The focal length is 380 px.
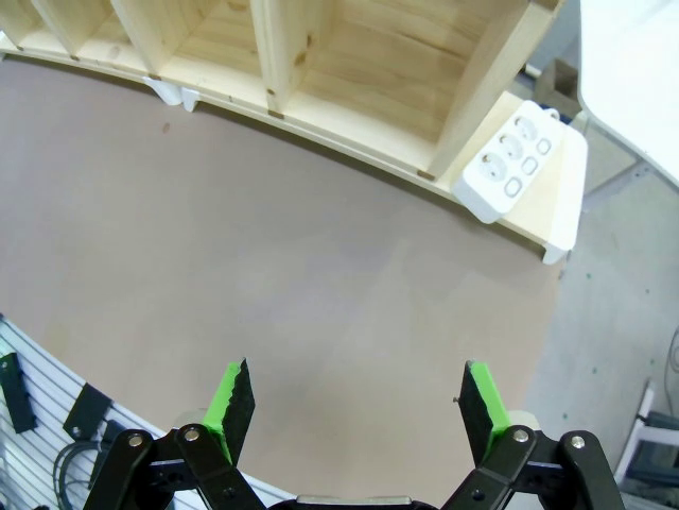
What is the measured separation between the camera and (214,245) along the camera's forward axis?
0.459m

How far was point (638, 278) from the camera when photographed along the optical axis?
1448 millimetres

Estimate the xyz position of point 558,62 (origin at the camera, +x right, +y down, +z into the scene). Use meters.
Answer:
(1.027, -0.948, 1.441)

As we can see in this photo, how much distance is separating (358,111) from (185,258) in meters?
0.276

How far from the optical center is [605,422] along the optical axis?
1301mm

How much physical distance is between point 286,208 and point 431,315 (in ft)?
0.724

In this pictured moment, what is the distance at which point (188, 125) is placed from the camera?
1.614ft

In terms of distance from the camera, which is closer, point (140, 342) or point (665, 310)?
point (140, 342)

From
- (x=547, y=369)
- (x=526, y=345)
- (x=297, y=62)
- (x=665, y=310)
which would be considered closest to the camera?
(x=297, y=62)

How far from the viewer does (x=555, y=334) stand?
1366 mm

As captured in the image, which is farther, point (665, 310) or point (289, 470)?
point (665, 310)

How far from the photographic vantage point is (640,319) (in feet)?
4.616

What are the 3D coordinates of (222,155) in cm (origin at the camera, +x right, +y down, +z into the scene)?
(-15.8, -14.4, 48.5)

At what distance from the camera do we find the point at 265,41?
0.312 metres

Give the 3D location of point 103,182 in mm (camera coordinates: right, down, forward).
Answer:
(-335, -115, 466)

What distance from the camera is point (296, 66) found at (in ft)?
1.305

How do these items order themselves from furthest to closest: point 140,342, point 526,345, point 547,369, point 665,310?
point 665,310 → point 547,369 → point 526,345 → point 140,342

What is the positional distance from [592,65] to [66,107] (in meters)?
0.987

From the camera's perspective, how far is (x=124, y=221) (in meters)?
0.457

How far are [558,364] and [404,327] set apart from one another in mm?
1237

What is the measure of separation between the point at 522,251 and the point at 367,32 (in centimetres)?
36.5

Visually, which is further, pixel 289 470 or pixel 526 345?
pixel 526 345

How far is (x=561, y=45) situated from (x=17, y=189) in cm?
201.1
